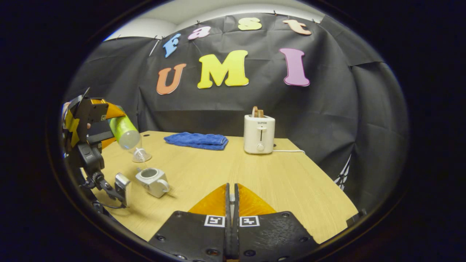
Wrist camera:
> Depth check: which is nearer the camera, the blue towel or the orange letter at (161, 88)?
the blue towel
